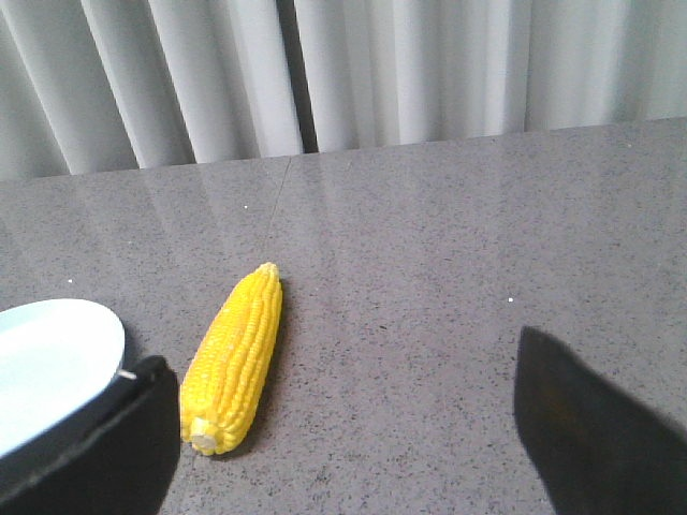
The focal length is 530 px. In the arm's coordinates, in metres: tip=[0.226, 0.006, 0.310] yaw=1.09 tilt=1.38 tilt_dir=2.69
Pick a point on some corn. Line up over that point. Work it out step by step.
Corn: pixel (220, 391)
Going straight down, the gripper lands: below the image
Error right in the image ≈ -0.104 m
Error up in the image ≈ 0.149 m
Image right, in the arm's axes = (cos(yaw), sin(yaw)) = (cos(1.09), sin(1.09)) = (0.462, 0.887)
Image up, in the arm's axes = (-sin(yaw), cos(yaw)) = (-0.887, 0.462)
Move = error right × image right + error up × image up = -0.104 × (0.462, 0.887) + 0.149 × (-0.887, 0.462) = (-0.180, -0.023) m
Target = tip + move = (0.226, 0.006) + (-0.180, -0.023) = (0.046, -0.017) m
Length of the move = √((-0.180)² + (-0.023)²) = 0.181 m
Lined up before the move (within 0.02 m)? 0.181 ≥ 0.02, so no
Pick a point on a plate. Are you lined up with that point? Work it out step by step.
Plate: pixel (62, 343)
Going straight down, the gripper lands: below the image
Error right in the image ≈ -0.271 m
Error up in the image ≈ 0.255 m
Image right, in the arm's axes = (cos(yaw), sin(yaw)) = (cos(1.09), sin(1.09)) = (0.462, 0.887)
Image up, in the arm's axes = (-sin(yaw), cos(yaw)) = (-0.887, 0.462)
Move = error right × image right + error up × image up = -0.271 × (0.462, 0.887) + 0.255 × (-0.887, 0.462) = (-0.351, -0.123) m
Target = tip + move = (0.226, 0.006) + (-0.351, -0.123) = (-0.125, -0.117) m
Length of the move = √((-0.351)² + (-0.123)²) = 0.372 m
Lined up (within 0.02 m)? 0.372 ≥ 0.02, so no
